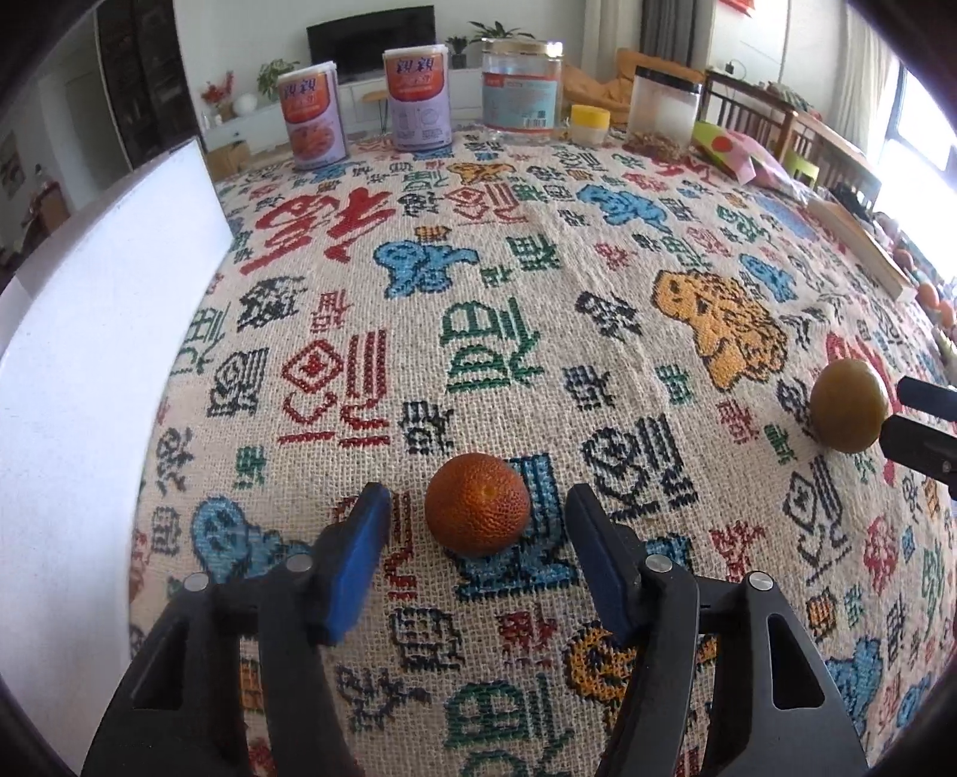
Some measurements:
* **breadth of the small orange fruit located at 477,504 (centimetres):** 3.1
* **nearest to cam (the small orange fruit located at 477,504|the woven tablecloth located at 491,335):** small orange fruit
